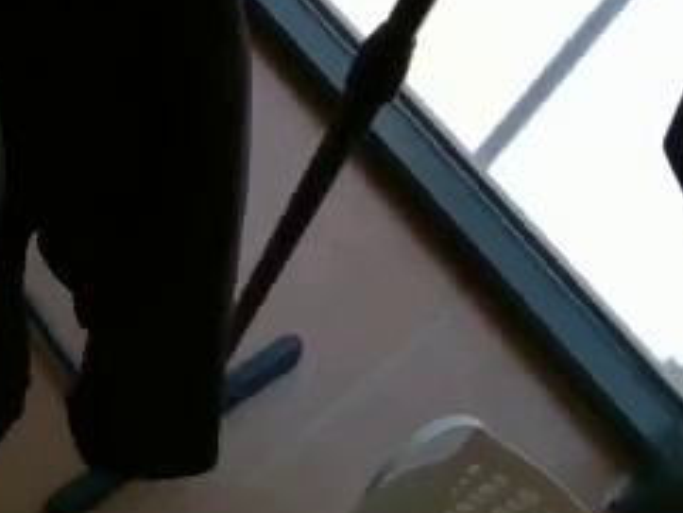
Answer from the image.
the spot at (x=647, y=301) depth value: 1.52 m.
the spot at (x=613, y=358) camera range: 1.49 m.
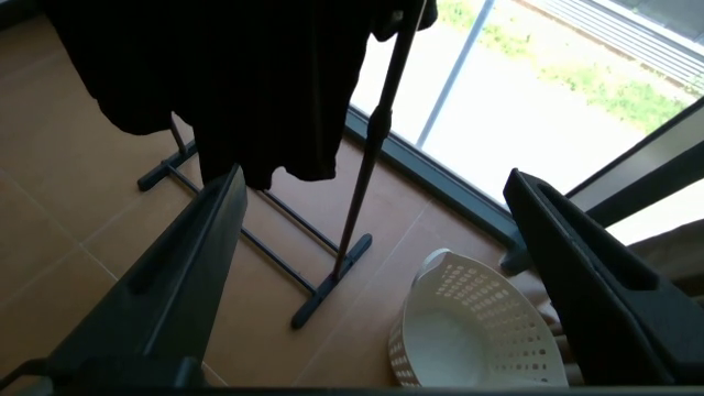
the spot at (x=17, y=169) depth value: 1.22 m.
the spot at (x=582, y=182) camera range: 1.20 m.
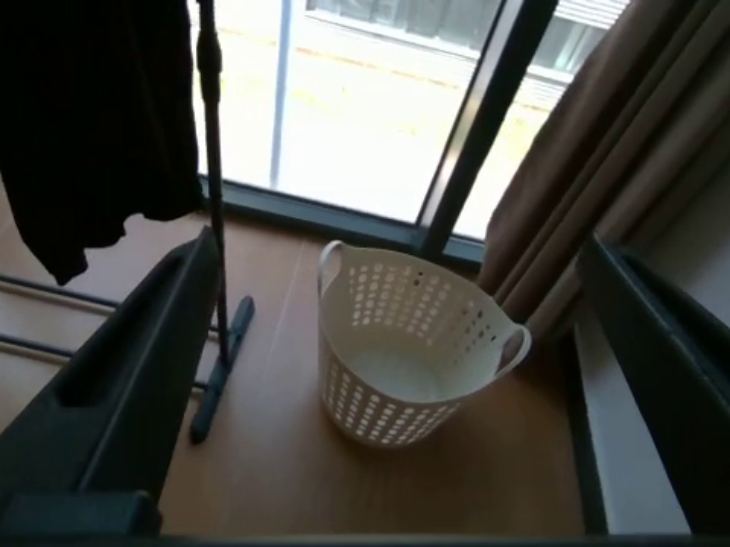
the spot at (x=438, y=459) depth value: 1.18 m.
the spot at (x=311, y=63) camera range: 1.41 m.
